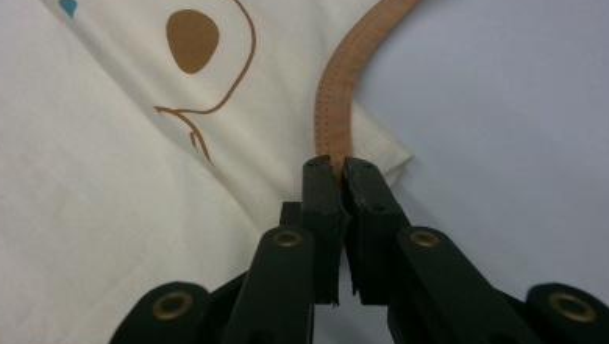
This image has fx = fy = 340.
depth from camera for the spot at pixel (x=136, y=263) 11.2 centimetres
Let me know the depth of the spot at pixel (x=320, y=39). 13.3 centimetres
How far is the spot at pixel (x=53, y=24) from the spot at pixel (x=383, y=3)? 13.7 centimetres
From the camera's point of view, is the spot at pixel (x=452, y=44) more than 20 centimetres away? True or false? false
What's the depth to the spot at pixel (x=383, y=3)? 13.5 centimetres
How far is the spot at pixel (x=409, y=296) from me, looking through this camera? 6.6 centimetres
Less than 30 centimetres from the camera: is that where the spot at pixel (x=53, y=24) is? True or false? true
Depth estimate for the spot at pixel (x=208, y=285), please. 10.3 centimetres
